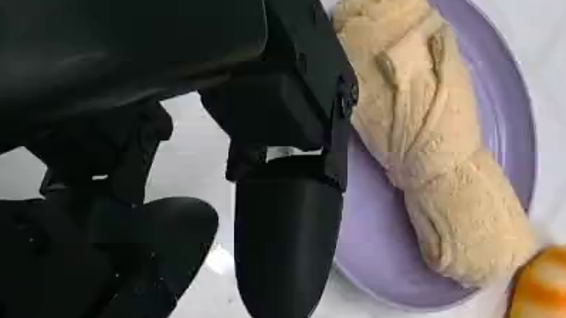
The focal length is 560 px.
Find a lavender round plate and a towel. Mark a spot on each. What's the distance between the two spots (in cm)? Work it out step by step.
Lavender round plate: pixel (376, 254), depth ≈ 33.0 cm
Towel: pixel (414, 115), depth ≈ 29.2 cm
Difference in the image plane ≈ 7.8 cm
Depth difference = 33.0 − 29.2 = 3.8 cm
Total distance = √(difference in the image plane² + depth difference²) = √(7.8² + 3.8²) = 8.7 cm
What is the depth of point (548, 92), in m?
0.429
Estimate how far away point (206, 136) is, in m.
0.282
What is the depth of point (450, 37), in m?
0.297
